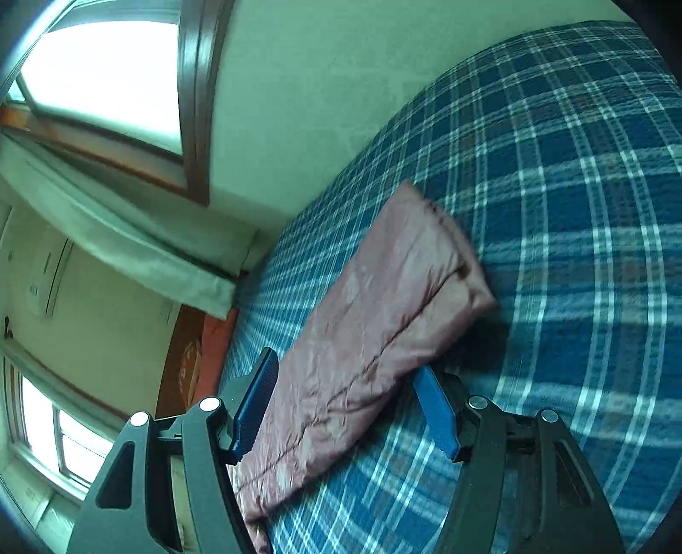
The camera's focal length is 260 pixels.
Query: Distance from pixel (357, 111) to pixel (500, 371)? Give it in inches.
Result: About 13.2in, straight-line.
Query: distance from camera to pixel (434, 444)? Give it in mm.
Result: I'd estimate 91mm.
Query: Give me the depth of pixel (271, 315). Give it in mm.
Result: Maybe 459mm.
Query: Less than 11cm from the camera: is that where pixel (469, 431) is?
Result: Yep.
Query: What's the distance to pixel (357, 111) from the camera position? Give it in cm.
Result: Looks like 28.5cm.
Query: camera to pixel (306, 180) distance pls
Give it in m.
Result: Somewhere near 0.484m.
